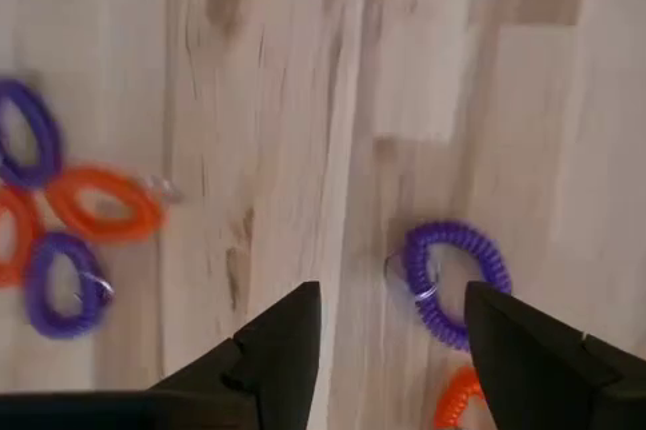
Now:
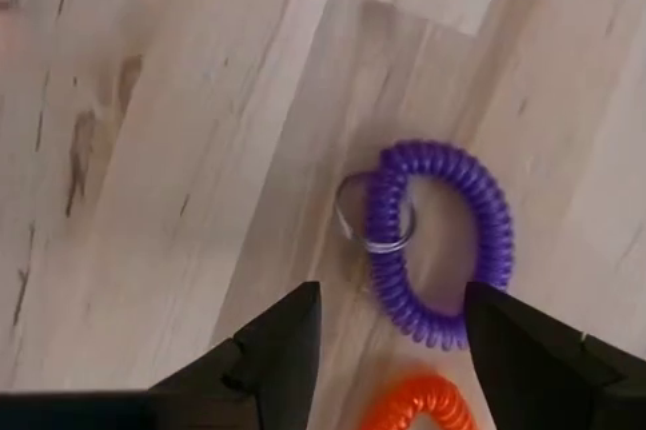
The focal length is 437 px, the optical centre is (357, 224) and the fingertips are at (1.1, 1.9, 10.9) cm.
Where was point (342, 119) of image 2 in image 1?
[378, 215]
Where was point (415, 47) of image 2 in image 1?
[413, 160]
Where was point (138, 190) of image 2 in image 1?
[269, 286]
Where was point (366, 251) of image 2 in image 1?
[414, 300]
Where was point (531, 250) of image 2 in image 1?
[524, 275]
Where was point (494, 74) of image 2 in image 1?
[470, 163]
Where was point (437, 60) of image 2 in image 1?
[429, 165]
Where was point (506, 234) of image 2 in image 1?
[500, 269]
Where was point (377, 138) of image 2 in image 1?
[403, 223]
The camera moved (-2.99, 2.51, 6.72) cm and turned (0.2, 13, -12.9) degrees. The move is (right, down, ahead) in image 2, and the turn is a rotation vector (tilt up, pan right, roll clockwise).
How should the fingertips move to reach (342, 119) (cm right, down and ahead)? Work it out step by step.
Match in image 1: (378, 215)
Lens distortion: small
With the camera's turn undone = (378, 215) rotated by (-0.2, -13, 12.9) degrees = (280, 210)
Disparity in y = 210 − 119 = 91 px
Pixels from centre = 210 − 224 = -14 px
Depth = (focal length × move down − pixels from centre × move ahead) / disparity = (437 × 2.51 − (-14) × 6.72) / 91 = (1096.87 − (-94.08)) / 91 = 1190.95 / 91 = 13.1 cm
Right of the camera = (x − centre x) × depth / focal length = (342 − 357) × 13.1 / 437 = -0.4 cm
Down from the camera = (y − centre y) × depth / focal length = (119 − 224) × 13.1 / 437 = -3.1 cm
Offset = (right, down, depth) − fingertips = (-0.4, -3.1, 13.1) − (1.1, 1.9, 10.9) = (-1.5, -5.0, 2.2) cm
Would closing now pinch that exact spot? no
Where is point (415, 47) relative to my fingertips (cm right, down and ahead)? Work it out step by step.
Match in image 1: (413, 160)
Lens distortion: small
With the camera's turn undone = (413, 160) rotated by (-0.2, -13, 12.9) degrees = (327, 165)
Disparity in y = 165 − 47 = 118 px
Pixels from centre = 165 − 224 = -59 px
Depth = (focal length × move down − pixels from centre × move ahead) / disparity = (437 × 2.51 − (-59) × 6.72) / 118 = (1096.87 − (-396.48)) / 118 = 1493.35 / 118 = 12.7 cm
Right of the camera = (x − centre x) × depth / focal length = (415 − 357) × 12.7 / 437 = 1.7 cm
Down from the camera = (y − centre y) × depth / focal length = (47 − 224) × 12.7 / 437 = -5.1 cm
Offset = (right, down, depth) − fingertips = (1.7, -5.1, 12.7) − (1.1, 1.9, 10.9) = (0.6, -7.0, 1.8) cm
Would closing now pinch that exact spot? no
